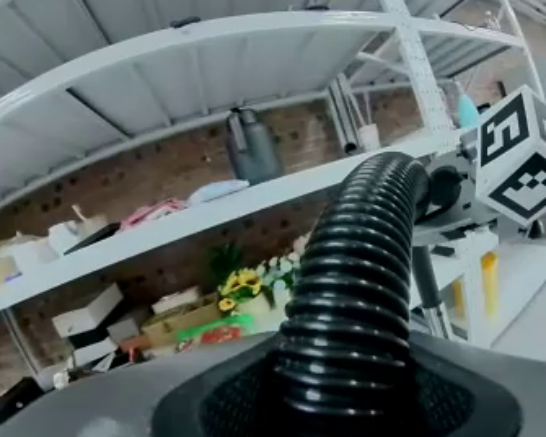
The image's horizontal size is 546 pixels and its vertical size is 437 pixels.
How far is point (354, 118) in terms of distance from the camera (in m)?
1.206

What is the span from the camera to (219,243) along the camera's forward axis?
120.0 centimetres

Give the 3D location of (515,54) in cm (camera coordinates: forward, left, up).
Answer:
(157.5, -258.5, 188.5)

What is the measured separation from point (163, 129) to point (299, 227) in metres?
0.789

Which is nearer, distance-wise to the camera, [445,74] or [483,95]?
[445,74]

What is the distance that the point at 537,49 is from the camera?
1.682 metres

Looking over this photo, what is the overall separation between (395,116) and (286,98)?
73.0 centimetres

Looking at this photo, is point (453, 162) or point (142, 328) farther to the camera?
point (142, 328)

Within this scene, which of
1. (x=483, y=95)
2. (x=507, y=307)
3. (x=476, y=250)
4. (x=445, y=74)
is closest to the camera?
(x=476, y=250)

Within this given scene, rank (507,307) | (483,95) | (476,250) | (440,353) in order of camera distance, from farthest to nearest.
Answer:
(483,95)
(507,307)
(476,250)
(440,353)

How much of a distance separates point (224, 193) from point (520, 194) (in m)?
0.497

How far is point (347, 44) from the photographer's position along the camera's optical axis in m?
0.734

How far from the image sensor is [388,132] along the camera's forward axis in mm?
1343

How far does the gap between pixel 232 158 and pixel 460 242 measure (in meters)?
0.766

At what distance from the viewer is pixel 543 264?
2.825ft

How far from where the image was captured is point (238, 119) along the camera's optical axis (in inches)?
23.68

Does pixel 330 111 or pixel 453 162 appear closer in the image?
pixel 453 162

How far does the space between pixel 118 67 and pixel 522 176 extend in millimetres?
746

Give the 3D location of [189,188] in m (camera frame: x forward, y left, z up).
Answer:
(1.173, 0.394, 0.140)

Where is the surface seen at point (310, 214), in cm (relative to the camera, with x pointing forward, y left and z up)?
(127.3, -19.3, 2.1)

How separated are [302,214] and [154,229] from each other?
33.62 inches

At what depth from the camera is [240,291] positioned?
33.73 inches

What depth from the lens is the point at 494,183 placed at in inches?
5.22
